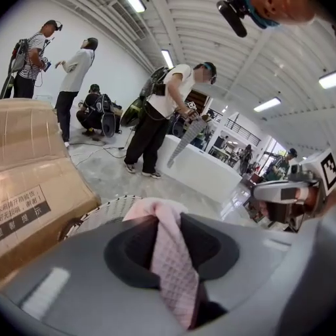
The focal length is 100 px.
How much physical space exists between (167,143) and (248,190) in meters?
3.918

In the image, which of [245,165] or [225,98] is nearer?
[225,98]

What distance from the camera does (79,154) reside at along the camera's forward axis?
1045mm

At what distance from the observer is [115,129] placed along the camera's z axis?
92.94 inches

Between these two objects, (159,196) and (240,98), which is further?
(240,98)

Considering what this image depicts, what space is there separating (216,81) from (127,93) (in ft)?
10.133

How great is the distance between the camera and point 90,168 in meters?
0.968

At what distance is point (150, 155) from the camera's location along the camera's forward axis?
4.189ft

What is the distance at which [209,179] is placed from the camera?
148.3cm

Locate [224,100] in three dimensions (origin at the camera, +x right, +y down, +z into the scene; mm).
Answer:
(2176, -2582, 3049)

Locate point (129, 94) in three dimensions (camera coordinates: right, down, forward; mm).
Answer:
(-1397, -2672, 2982)

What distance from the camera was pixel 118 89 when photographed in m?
2.468

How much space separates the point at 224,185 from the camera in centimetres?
145.3

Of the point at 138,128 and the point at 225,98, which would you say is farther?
the point at 225,98

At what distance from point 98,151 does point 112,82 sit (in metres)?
2.523

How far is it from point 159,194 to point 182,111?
3.125 ft

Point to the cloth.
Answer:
[175, 276]

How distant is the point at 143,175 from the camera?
1336mm
